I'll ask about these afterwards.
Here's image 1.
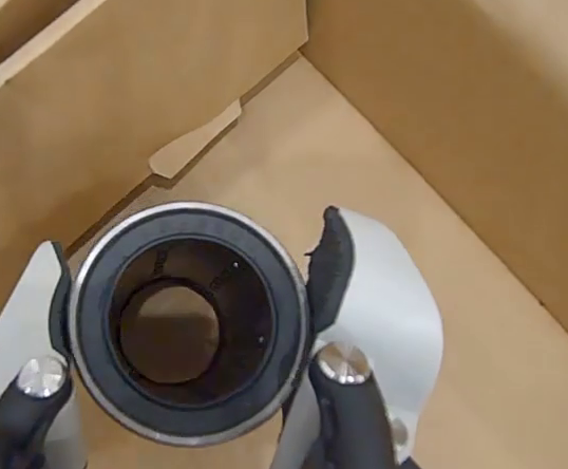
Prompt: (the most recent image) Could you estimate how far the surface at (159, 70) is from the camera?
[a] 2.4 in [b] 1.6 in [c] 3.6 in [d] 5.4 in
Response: [d] 5.4 in

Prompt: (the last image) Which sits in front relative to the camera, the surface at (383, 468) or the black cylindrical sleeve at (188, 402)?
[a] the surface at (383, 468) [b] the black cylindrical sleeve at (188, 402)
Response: [a] the surface at (383, 468)

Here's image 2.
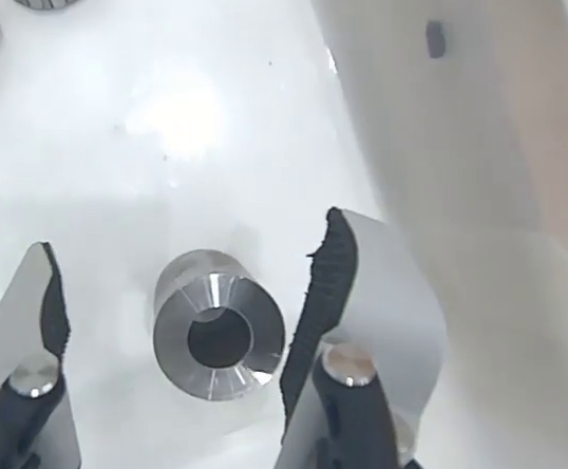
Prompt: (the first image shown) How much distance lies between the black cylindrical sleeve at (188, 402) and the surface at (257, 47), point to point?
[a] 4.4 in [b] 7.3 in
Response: [a] 4.4 in

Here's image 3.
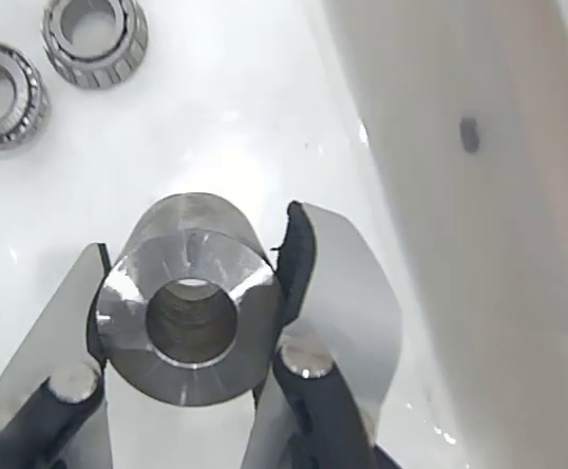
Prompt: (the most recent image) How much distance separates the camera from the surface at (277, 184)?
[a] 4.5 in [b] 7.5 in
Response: [b] 7.5 in

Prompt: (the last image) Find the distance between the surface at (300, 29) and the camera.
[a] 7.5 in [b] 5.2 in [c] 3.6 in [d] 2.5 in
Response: [a] 7.5 in

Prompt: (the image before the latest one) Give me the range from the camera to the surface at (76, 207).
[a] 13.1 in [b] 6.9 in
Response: [b] 6.9 in

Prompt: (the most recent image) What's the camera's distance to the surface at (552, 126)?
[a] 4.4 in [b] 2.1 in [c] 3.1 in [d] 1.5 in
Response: [a] 4.4 in

